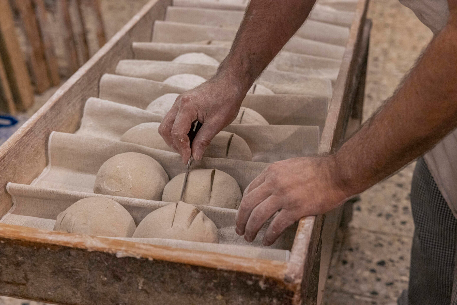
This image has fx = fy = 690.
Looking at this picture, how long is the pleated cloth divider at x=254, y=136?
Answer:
Maybe 39.5 cm.
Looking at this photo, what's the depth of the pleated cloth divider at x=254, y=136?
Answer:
Maybe 115.7 cm.
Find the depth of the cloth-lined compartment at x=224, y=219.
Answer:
I'd say 99.9 cm.
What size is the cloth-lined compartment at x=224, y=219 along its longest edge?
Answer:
41.5 cm.
